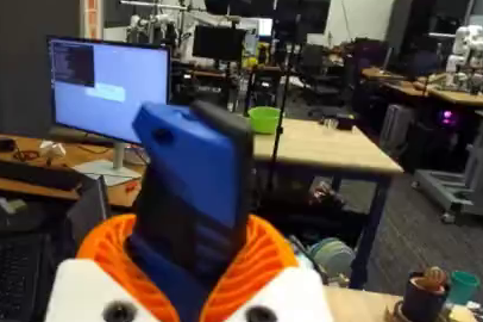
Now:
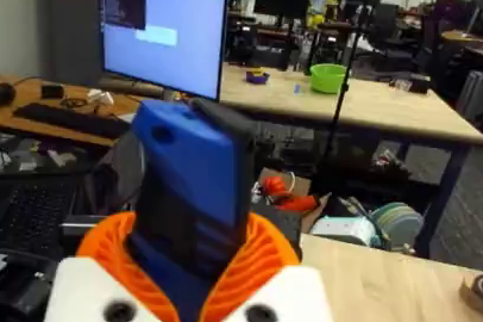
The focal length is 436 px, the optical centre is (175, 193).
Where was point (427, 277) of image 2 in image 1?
[357, 305]
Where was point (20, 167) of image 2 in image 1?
out of view
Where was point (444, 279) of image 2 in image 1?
[371, 306]
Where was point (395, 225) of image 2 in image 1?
[330, 260]
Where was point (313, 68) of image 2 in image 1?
[250, 111]
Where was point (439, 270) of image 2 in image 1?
[367, 298]
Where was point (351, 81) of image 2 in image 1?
[285, 122]
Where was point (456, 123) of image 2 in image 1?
[378, 156]
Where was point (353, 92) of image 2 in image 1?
[288, 132]
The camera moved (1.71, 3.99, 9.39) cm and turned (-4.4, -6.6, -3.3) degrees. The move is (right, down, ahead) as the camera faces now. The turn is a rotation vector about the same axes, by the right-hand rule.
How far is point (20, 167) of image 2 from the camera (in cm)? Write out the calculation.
Match in image 1: out of view, so can't triangulate
Depth ≈ 296.1 cm
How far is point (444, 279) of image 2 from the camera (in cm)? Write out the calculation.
Match in image 1: (371, 306)
Lens distortion: small
Without the rotation = (371, 306) rotated by (4.4, 6.6, 3.3) degrees = (424, 289)
Disparity in x = 424 − 444 = -20 px
Pixels from centre = 424 − 175 = 249 px
Depth = (focal length × move right − pixels from centre × move ahead) ÷ disparity = (436 × 1.71 − 249 × 9.39) ÷ (-20) = (745.56 − 2338.11) ÷ (-20) = -1592.55 ÷ (-20) = 79.6 cm
